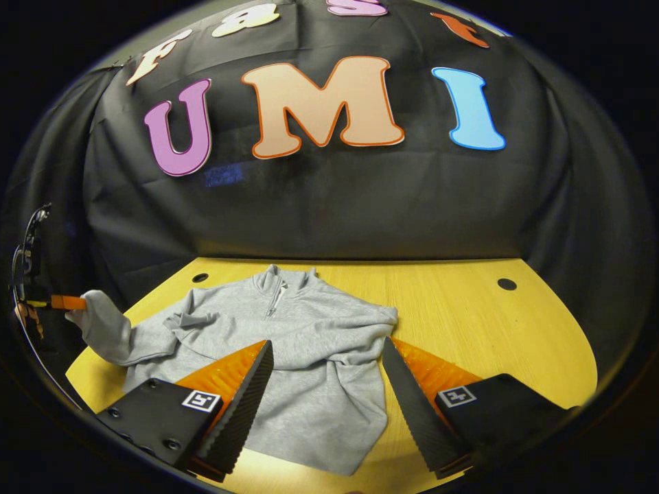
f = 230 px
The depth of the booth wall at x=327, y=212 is 58.2 centimeters.
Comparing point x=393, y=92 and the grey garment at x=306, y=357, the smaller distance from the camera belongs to the grey garment at x=306, y=357.
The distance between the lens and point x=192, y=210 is 61.4 centimeters.
